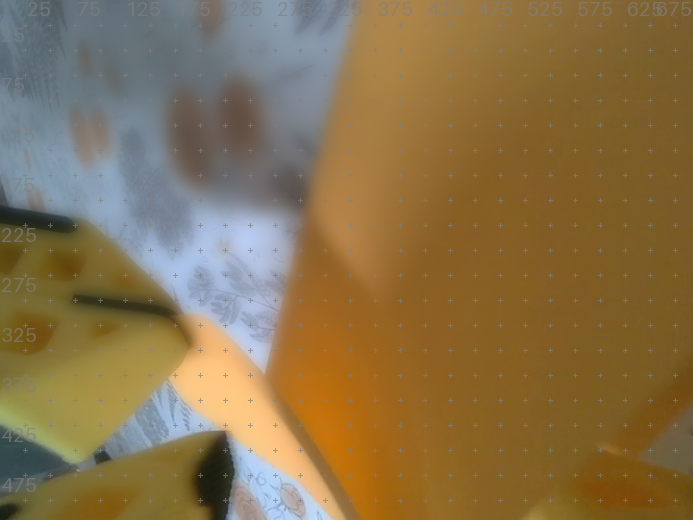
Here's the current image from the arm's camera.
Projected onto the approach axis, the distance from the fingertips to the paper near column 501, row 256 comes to 2.1 cm.
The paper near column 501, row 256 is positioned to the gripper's right.
